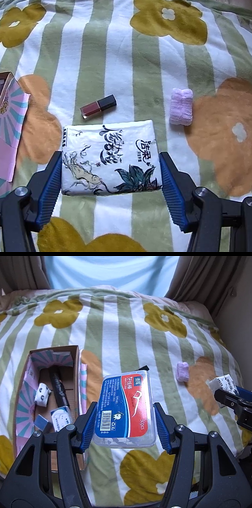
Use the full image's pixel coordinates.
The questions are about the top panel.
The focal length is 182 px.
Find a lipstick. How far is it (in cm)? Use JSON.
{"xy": [98, 106], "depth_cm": 40.8}
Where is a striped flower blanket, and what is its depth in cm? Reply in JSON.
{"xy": [110, 40], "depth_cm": 47.0}
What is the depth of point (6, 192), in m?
0.315
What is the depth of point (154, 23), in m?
0.492
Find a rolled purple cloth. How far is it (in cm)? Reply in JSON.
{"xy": [181, 106], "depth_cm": 36.8}
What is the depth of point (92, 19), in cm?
54.5
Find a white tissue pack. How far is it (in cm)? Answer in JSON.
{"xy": [110, 159], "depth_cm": 10.5}
